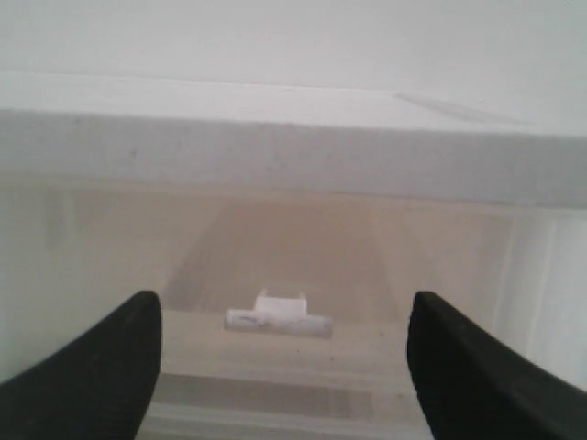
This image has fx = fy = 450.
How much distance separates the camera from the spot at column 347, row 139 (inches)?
4.6 inches
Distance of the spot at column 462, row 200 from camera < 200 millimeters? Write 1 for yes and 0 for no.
1
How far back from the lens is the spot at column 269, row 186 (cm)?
12.1 centimeters
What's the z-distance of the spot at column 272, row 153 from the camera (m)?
0.119 meters
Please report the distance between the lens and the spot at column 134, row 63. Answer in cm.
36.7 centimeters
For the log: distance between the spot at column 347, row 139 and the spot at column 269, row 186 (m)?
0.024 meters
